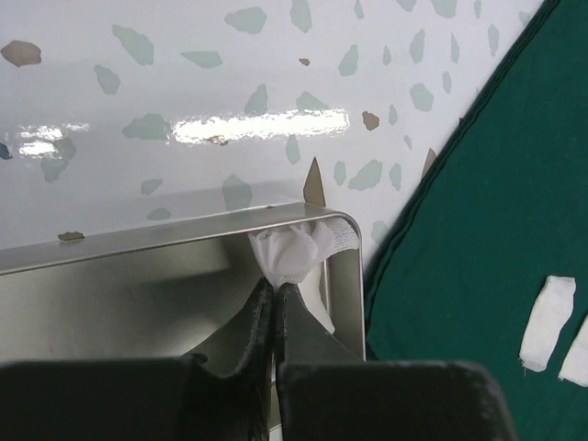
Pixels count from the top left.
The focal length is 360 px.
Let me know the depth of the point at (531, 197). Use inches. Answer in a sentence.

In camera coordinates, the point at (531, 197) has a depth of 10 in.

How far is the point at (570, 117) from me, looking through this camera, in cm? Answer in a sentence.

The point at (570, 117) has a depth from the camera of 25 cm.

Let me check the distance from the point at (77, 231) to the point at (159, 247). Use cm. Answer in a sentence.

The 3D distance between the point at (77, 231) and the point at (159, 247) comes to 3 cm.

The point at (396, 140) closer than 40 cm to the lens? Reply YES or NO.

YES.

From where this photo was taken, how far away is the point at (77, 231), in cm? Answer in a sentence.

The distance from the camera to the point at (77, 231) is 13 cm.

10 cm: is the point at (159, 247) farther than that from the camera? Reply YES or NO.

YES.

